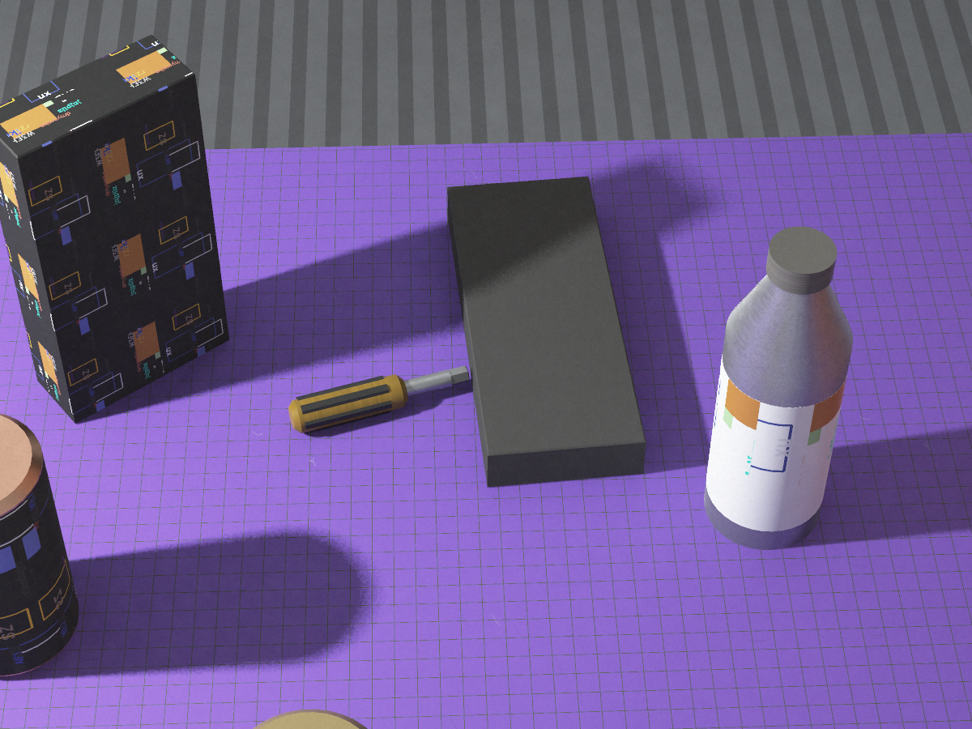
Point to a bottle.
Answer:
(779, 397)

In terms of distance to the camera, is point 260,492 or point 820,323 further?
point 260,492

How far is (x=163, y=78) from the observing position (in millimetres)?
984

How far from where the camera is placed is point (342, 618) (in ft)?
3.283

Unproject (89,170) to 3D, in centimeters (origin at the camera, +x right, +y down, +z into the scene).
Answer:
(-18.7, -9.2, 98.0)

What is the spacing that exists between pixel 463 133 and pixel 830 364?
5.505 ft

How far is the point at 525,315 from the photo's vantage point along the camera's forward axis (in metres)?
1.102

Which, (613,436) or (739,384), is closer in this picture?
(739,384)

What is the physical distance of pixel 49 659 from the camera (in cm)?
97.8

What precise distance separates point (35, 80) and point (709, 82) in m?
0.860

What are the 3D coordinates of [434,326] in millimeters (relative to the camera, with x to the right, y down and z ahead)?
(-28, -21, 1132)

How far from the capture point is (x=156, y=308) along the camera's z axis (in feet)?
3.510

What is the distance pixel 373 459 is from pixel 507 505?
0.075 metres

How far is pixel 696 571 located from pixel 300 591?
194 millimetres

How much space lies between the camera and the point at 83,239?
1.005 meters

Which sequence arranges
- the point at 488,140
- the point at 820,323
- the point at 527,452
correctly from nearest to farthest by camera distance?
1. the point at 820,323
2. the point at 527,452
3. the point at 488,140

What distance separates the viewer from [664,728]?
0.959 metres

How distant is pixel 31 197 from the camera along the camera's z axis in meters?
0.966
